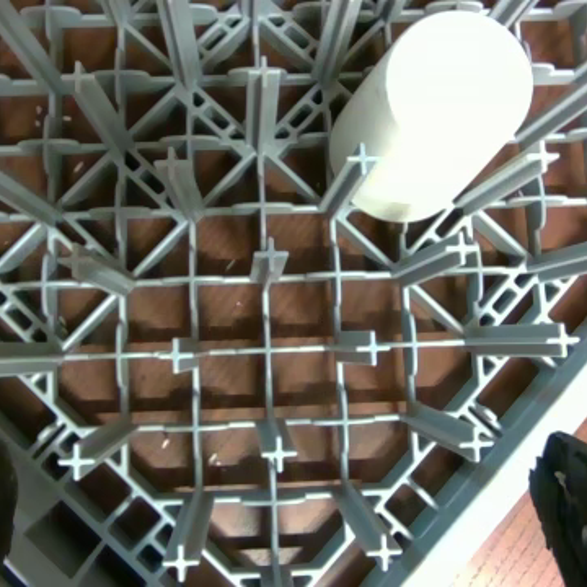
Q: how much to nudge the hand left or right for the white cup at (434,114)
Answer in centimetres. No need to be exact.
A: 6 centimetres to the right, more or less.
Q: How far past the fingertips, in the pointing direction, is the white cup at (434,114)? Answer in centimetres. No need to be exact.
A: Approx. 13 centimetres.
